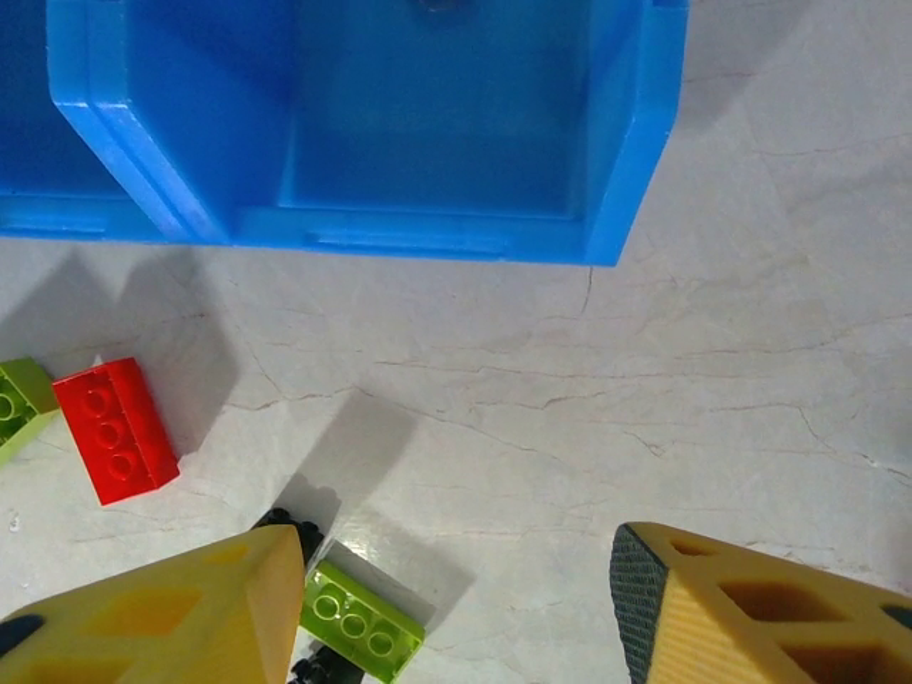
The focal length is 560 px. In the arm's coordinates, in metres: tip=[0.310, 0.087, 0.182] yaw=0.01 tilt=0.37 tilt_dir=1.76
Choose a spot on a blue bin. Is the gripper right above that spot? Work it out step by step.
Blue bin: at (451, 128)
Spot straight below the gripper: (482, 385)
Error right in the image ≈ -0.013 m
Error up in the image ≈ 0.115 m
Image right, in the arm's axes = (cos(yaw), sin(yaw)) = (cos(0.01), sin(0.01)) = (1.000, 0.010)
Image up, in the arm's axes = (-sin(yaw), cos(yaw)) = (-0.010, 1.000)
Move = error right × image right + error up × image up = -0.013 × (1.000, 0.010) + 0.115 × (-0.010, 1.000) = (-0.014, 0.115) m
Target = tip + move = (0.310, 0.087) + (-0.014, 0.115) = (0.296, 0.202) m
Length of the move = √((-0.014)² + 0.115²) = 0.116 m
Lined up (within 0.02 m)? 0.116 ≥ 0.02, so no
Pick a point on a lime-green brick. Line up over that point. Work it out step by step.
Lime-green brick: at (349, 619)
Spot straight below the gripper: (482, 385)
Error right in the image ≈ -0.066 m
Error up in the image ≈ -0.117 m
Image right, in the arm's axes = (cos(yaw), sin(yaw)) = (cos(0.01), sin(0.01)) = (1.000, 0.010)
Image up, in the arm's axes = (-sin(yaw), cos(yaw)) = (-0.010, 1.000)
Move = error right × image right + error up × image up = -0.066 × (1.000, 0.010) + (-0.117) × (-0.010, 1.000) = (-0.065, -0.118) m
Target = tip + move = (0.310, 0.087) + (-0.065, -0.118) = (0.245, -0.031) m
Length of the move = √((-0.065)² + (-0.118)²) = 0.135 m
Lined up to begin with (within 0.02 m)? 0.135 ≥ 0.02, so no
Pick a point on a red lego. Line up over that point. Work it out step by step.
Red lego: at (106, 399)
Spot straight below the gripper: (482, 385)
Error right in the image ≈ -0.176 m
Error up in the image ≈ -0.005 m
Image right, in the arm's axes = (cos(yaw), sin(yaw)) = (cos(0.01), sin(0.01)) = (1.000, 0.010)
Image up, in the arm's axes = (-sin(yaw), cos(yaw)) = (-0.010, 1.000)
Move = error right × image right + error up × image up = -0.176 × (1.000, 0.010) + (-0.005) × (-0.010, 1.000) = (-0.176, -0.007) m
Target = tip + move = (0.310, 0.087) + (-0.176, -0.007) = (0.134, 0.080) m
Length of the move = √((-0.176)² + (-0.007)²) = 0.176 m
Lined up to begin with (within 0.02 m)? 0.176 ≥ 0.02, so no
